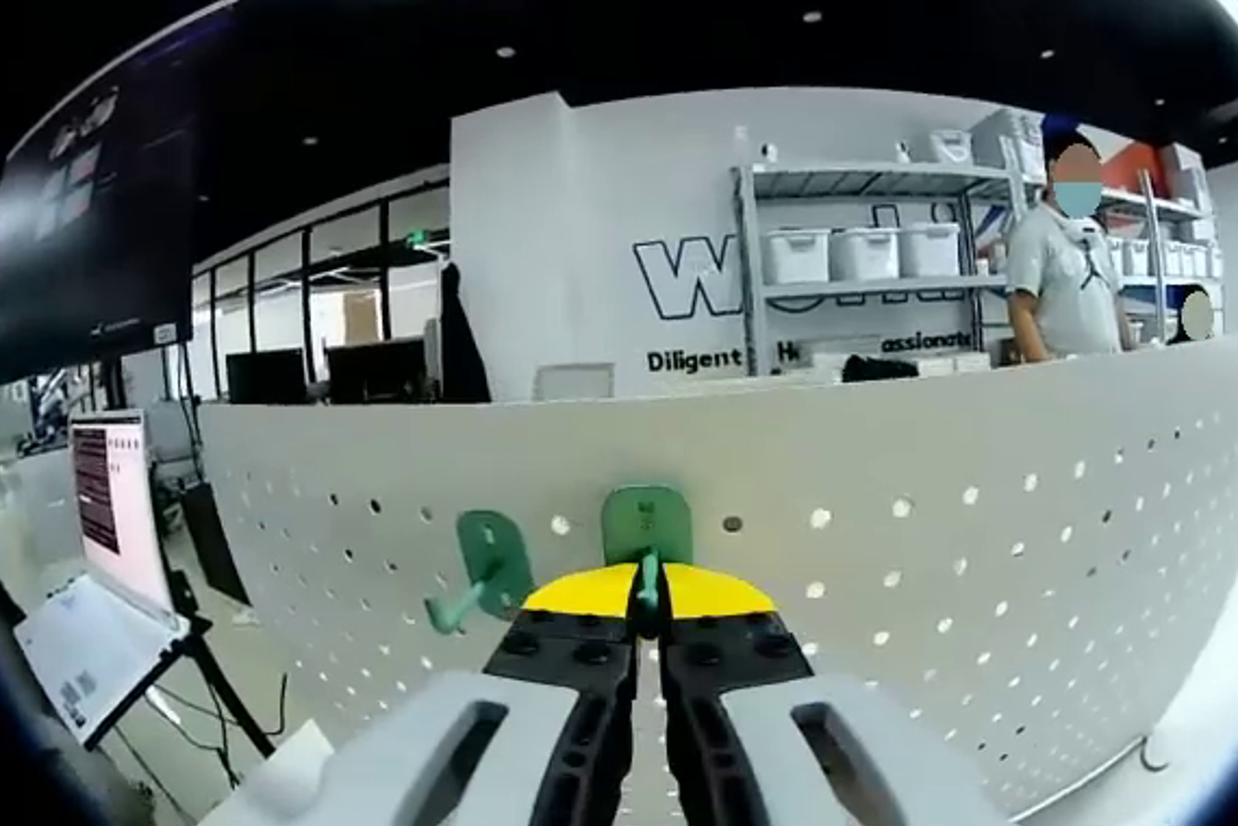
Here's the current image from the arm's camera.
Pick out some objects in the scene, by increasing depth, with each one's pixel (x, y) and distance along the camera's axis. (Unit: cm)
white storage bin: [932, 248]; 188.1 cm
white storage bin: [939, 146]; 189.6 cm
white storage bin: [802, 255]; 194.1 cm
black computer monitor: [274, 377]; 194.2 cm
white storage bin: [856, 253]; 195.4 cm
grey metal shelf: [798, 181]; 213.6 cm
black computer monitor: [394, 370]; 284.6 cm

